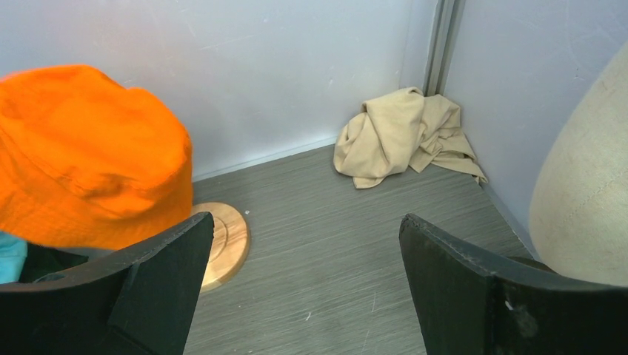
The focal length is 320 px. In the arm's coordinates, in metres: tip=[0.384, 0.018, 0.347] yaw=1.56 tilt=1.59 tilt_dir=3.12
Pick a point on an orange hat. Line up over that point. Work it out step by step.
Orange hat: at (97, 144)
Going straight down, the gripper lands: below the picture
Offset right in the picture ≈ -0.210 m
Offset up in the picture ≈ 0.143 m
Picture right, in the arm's axes = (cos(yaw), sin(yaw)) = (cos(1.56), sin(1.56)) = (0.011, 1.000)
Picture up, in the arm's axes = (-sin(yaw), cos(yaw)) = (-1.000, 0.011)
Move = offset right × picture right + offset up × picture up = -0.210 × (0.011, 1.000) + 0.143 × (-1.000, 0.011) = (-0.145, -0.208) m
Goal = tip + move = (0.384, 0.018) + (-0.145, -0.208) = (0.239, -0.190) m
Length of the move = √((-0.145)² + (-0.208)²) = 0.254 m
Lined up before the move (within 0.02 m)? 0.254 ≥ 0.02, so no
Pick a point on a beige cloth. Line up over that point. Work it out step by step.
Beige cloth: at (404, 133)
Going straight down, the gripper lands: below the picture
Offset right in the picture ≈ 0.128 m
Offset up in the picture ≈ 0.320 m
Picture right, in the arm's axes = (cos(yaw), sin(yaw)) = (cos(1.56), sin(1.56)) = (0.011, 1.000)
Picture up, in the arm's axes = (-sin(yaw), cos(yaw)) = (-1.000, 0.011)
Move = offset right × picture right + offset up × picture up = 0.128 × (0.011, 1.000) + 0.320 × (-1.000, 0.011) = (-0.319, 0.132) m
Goal = tip + move = (0.384, 0.018) + (-0.319, 0.132) = (0.065, 0.150) m
Length of the move = √((-0.319)² + 0.132²) = 0.345 m
Lined up before the move (within 0.02 m)? 0.345 ≥ 0.02, so no
